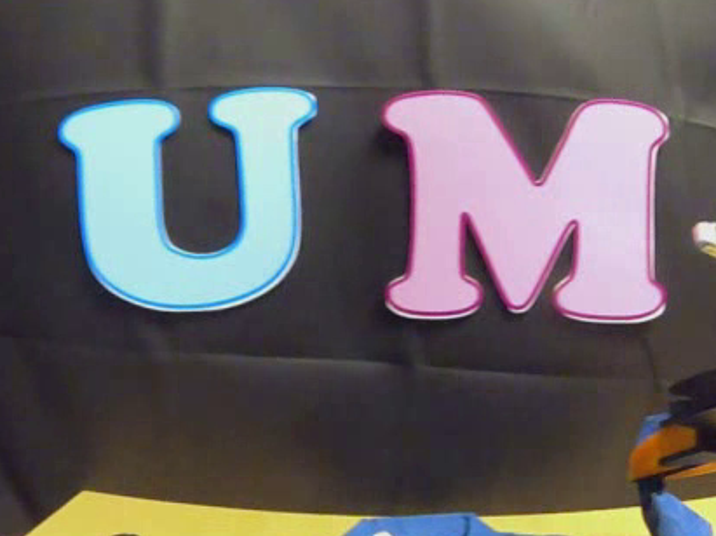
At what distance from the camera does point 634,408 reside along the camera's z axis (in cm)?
66.7

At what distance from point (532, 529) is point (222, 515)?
440 mm

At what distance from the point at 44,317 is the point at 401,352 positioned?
50.8 cm

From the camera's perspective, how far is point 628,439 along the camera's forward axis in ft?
2.21

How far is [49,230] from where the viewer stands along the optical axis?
0.69 m

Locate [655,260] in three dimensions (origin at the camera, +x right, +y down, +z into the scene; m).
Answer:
(0.386, -0.024, 0.649)

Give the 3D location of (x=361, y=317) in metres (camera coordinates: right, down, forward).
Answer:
(0.005, 0.069, 0.687)

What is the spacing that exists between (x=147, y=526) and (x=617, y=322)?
69.3 cm

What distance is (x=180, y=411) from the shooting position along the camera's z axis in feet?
2.34

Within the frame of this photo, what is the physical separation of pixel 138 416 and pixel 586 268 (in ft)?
2.12

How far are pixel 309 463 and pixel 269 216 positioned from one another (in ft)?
1.24

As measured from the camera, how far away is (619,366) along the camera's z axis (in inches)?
26.08

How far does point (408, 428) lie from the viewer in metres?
0.70

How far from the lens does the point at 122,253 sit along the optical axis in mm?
688

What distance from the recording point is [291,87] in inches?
26.11

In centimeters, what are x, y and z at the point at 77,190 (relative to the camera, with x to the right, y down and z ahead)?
(-37.6, -13.1, 68.6)

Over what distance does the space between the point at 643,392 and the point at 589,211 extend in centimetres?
27.7

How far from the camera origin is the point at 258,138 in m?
0.67
